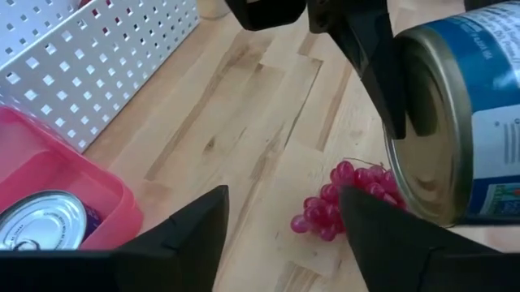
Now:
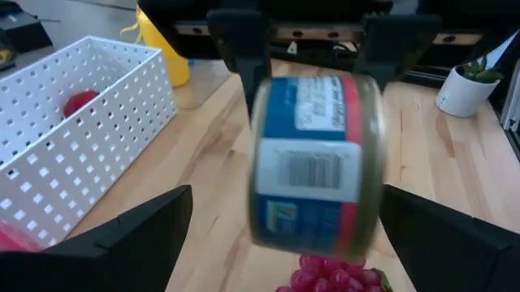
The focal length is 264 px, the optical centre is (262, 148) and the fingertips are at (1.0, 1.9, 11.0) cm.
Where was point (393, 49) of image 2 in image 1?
out of view
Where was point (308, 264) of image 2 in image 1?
[339, 178]
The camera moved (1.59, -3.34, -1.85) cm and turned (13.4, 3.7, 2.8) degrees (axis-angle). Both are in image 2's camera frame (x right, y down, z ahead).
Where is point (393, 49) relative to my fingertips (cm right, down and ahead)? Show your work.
Match in image 1: out of view, so can't triangulate
Estimated depth ~ 12.3 cm
Right of the camera = (x - centre x) * depth / focal length = (393 - 262) * 12.3 / 264 = 6.1 cm
Down from the camera = (y - centre y) * depth / focal length = (49 - 148) * 12.3 / 264 = -4.6 cm
From the fingertips = (right, down, depth) - fingertips = (6.1, -4.6, 12.3) - (1.0, 1.9, 11.0) = (5.1, -6.5, 1.3) cm
If I closed now, would that point be between the fingertips? no
